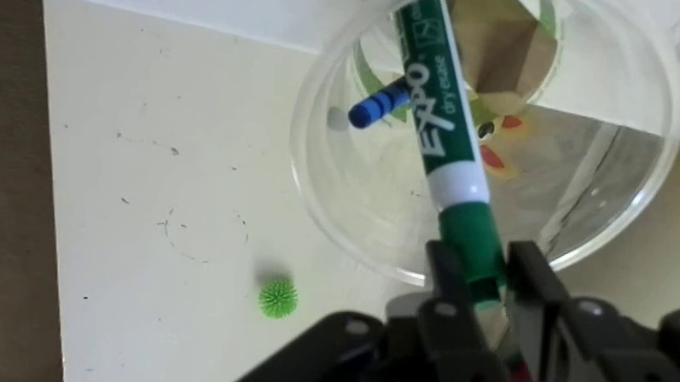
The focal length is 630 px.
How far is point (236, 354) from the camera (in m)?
0.686
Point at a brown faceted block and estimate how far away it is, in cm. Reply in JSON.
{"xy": [502, 48], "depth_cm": 20.8}
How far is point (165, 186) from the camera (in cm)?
55.5
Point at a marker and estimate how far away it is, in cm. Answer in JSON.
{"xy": [440, 85], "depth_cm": 18.9}
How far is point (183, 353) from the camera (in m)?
0.682
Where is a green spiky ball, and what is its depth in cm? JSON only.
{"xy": [277, 299], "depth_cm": 61.7}
